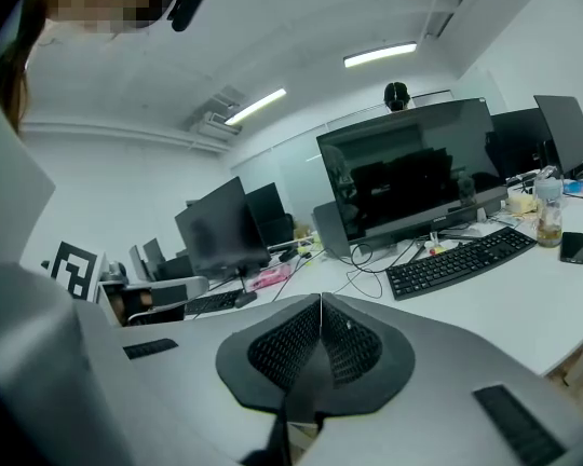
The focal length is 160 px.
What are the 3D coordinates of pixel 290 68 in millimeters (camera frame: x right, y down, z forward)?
(-144, -3002, 2173)

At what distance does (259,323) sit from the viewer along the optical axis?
7.6cm

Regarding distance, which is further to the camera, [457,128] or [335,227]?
[335,227]

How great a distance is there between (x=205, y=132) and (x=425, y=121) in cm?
367.7

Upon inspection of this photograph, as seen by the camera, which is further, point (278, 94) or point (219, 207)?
point (278, 94)

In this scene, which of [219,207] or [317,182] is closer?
[219,207]

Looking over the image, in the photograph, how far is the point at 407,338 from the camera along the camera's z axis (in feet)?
0.17

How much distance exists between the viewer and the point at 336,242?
2.151 ft

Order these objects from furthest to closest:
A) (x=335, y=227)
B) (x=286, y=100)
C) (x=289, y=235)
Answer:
(x=286, y=100), (x=289, y=235), (x=335, y=227)

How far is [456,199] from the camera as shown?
1.111 feet

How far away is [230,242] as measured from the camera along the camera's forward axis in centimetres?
73.9

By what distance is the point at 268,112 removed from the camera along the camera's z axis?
2.86 m

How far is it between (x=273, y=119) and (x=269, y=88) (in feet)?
2.19

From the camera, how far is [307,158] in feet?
9.35

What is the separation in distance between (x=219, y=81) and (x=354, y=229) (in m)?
3.34

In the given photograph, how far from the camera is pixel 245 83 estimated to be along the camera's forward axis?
2306 mm

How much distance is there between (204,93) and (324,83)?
2.22 metres

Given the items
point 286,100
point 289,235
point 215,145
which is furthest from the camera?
point 215,145

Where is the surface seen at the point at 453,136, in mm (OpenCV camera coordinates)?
(474, -284, 287)

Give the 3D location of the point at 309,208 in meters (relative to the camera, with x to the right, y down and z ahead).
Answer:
(0.338, -0.466, 3.092)

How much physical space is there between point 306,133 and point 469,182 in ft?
9.80

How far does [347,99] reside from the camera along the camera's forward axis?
227.4 cm

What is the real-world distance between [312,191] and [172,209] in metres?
2.53
